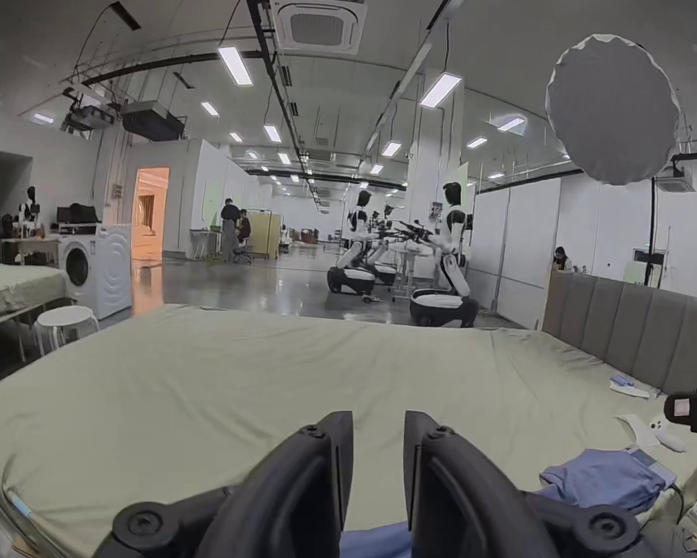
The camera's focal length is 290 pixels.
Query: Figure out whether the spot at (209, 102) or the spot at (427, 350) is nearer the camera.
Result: The spot at (427, 350).
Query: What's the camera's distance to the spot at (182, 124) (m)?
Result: 6.14 m.
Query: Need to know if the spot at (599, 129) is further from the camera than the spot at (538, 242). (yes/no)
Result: No.
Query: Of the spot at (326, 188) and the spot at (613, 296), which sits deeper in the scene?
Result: The spot at (326, 188).
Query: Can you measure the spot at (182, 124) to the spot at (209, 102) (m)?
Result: 1.19 m.
